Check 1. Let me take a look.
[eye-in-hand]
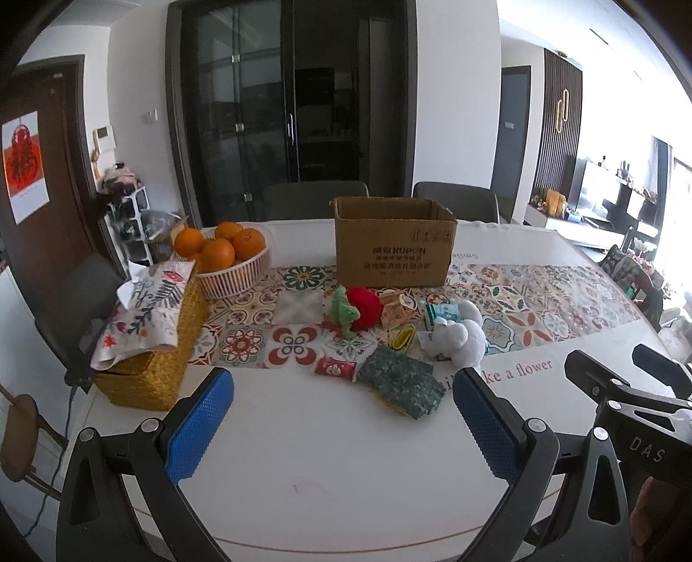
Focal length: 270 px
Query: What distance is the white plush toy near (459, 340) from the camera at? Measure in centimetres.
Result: The camera is 35.4 cm from the white plush toy near (459, 340).
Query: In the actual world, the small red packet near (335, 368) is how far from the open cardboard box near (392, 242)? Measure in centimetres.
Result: I get 25.1 cm.
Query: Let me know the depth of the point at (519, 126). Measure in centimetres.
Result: Somewhere near 233.5 cm.
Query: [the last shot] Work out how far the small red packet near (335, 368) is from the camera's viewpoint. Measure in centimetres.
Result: The small red packet near (335, 368) sits about 37.5 cm away.
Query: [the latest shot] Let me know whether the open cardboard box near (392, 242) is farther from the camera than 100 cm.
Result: no
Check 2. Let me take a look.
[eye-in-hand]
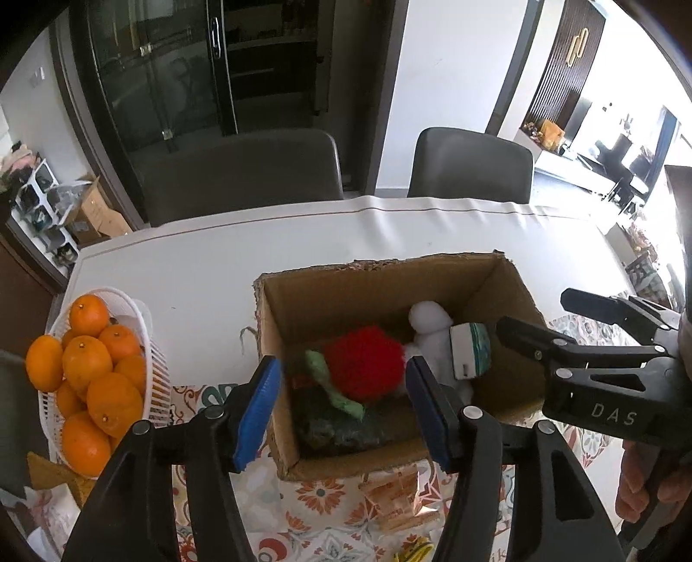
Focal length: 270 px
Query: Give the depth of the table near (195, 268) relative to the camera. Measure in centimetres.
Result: I'd estimate 37.1 cm.
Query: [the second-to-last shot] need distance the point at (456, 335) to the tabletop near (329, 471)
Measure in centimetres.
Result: ~25.2 cm
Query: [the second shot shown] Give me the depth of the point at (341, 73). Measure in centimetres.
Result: Approximately 99.7 cm.
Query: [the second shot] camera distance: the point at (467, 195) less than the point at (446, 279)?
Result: no
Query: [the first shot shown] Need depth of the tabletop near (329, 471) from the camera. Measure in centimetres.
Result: I'd estimate 26.7 cm.
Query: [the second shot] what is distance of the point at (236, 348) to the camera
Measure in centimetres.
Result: That's 31.6 cm.
